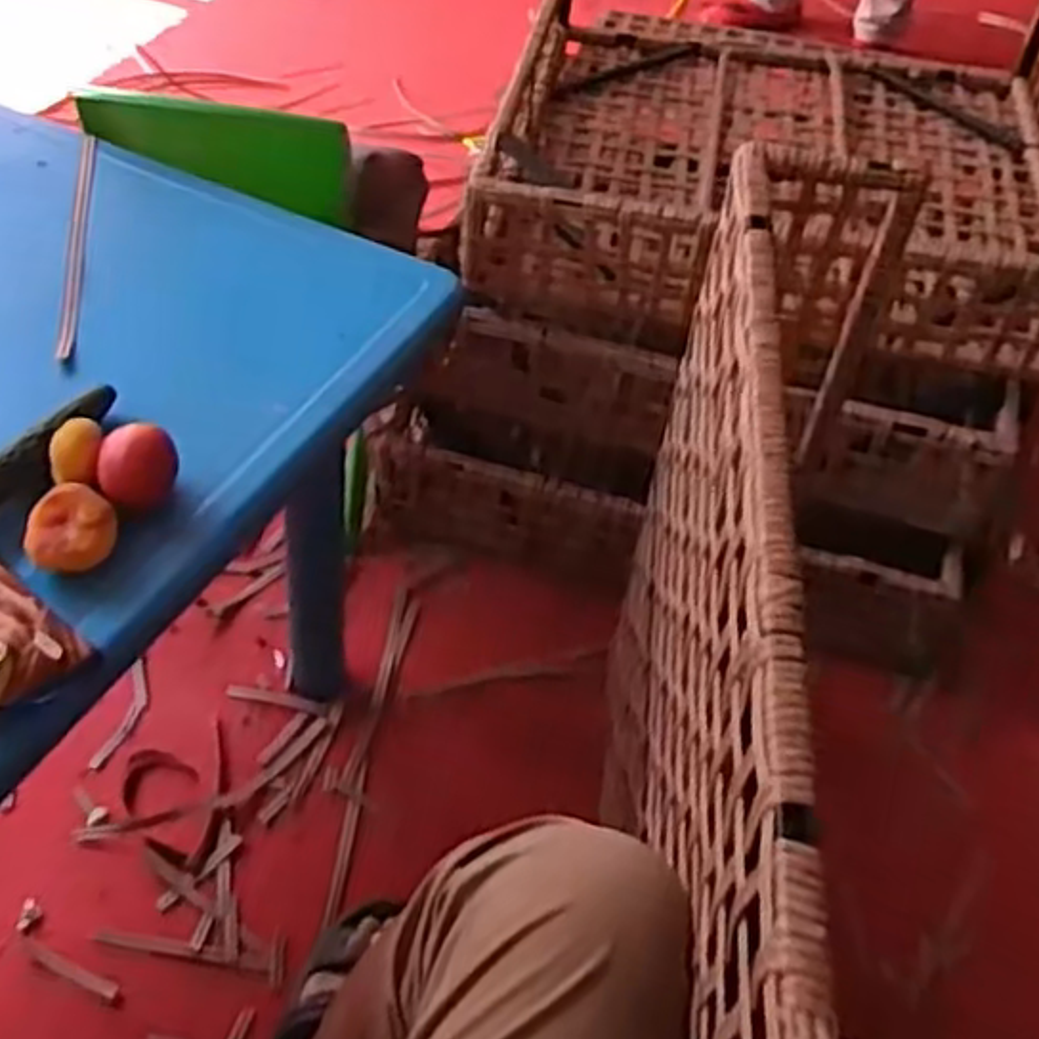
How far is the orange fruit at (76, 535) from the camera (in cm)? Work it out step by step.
Edges: (24, 529), (119, 529)
Real size ≈ 5.9 cm
Size in pixels = 119 − 24 = 95 px
Focal length ≈ 1150 px
Distance from the camera = focal length × real size ÷ size in pixels = 1150 × 5.9 ÷ 95 = 71.4 cm
